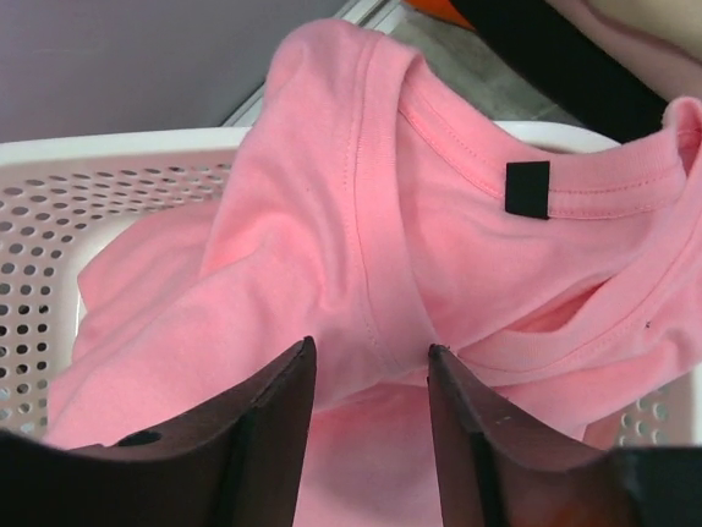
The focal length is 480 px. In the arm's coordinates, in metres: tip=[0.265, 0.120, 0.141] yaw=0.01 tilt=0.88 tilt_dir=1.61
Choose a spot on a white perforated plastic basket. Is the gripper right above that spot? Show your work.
White perforated plastic basket: at (71, 192)
Going straight down, the gripper lands at: (372, 350)
Offset right in the picture ≈ -0.148 m
Offset up in the picture ≈ 0.065 m
Picture right, in the arm's axes = (cos(yaw), sin(yaw)) = (cos(0.01), sin(0.01)) = (1.000, 0.010)
Picture up, in the arm's axes = (-sin(yaw), cos(yaw)) = (-0.010, 1.000)
Move = offset right · picture right + offset up · picture up = -0.148 · (1.000, 0.010) + 0.065 · (-0.010, 1.000) = (-0.149, 0.064) m
Target = tip + move = (0.265, 0.120) + (-0.149, 0.064) = (0.116, 0.184) m
Length of the move = √((-0.149)² + 0.064²) = 0.162 m
Lined up (within 0.02 m)? 0.162 ≥ 0.02, so no
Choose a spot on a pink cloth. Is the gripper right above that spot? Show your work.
Pink cloth: at (360, 232)
Going straight down, the gripper lands at: (372, 350)
Offset right in the picture ≈ -0.005 m
Offset up in the picture ≈ 0.038 m
Picture right, in the arm's axes = (cos(yaw), sin(yaw)) = (cos(0.01), sin(0.01)) = (1.000, 0.010)
Picture up, in the arm's axes = (-sin(yaw), cos(yaw)) = (-0.010, 1.000)
Move = offset right · picture right + offset up · picture up = -0.005 · (1.000, 0.010) + 0.038 · (-0.010, 1.000) = (-0.005, 0.038) m
Target = tip + move = (0.265, 0.120) + (-0.005, 0.038) = (0.260, 0.158) m
Length of the move = √((-0.005)² + 0.038²) = 0.038 m
Lined up (within 0.02 m)? 0.038 ≥ 0.02, so no
